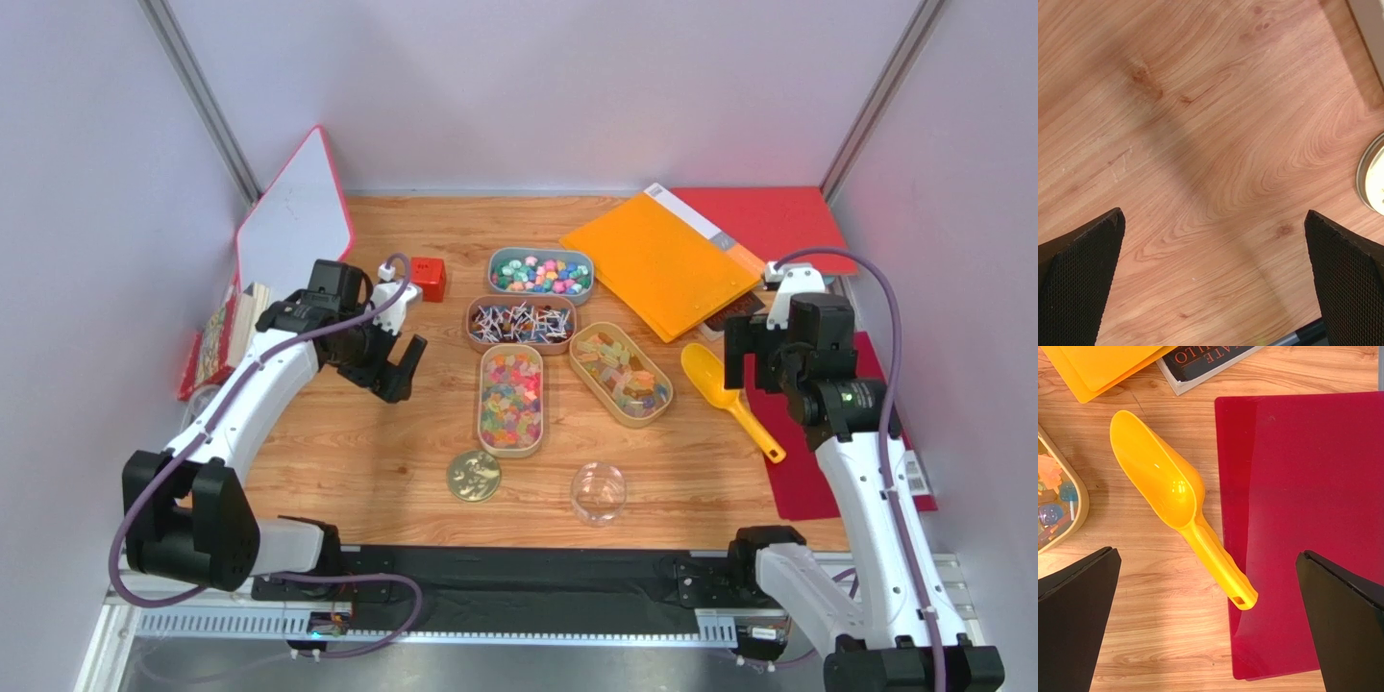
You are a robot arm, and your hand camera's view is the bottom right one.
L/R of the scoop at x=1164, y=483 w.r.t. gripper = left
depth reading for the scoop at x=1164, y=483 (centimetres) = 29.2
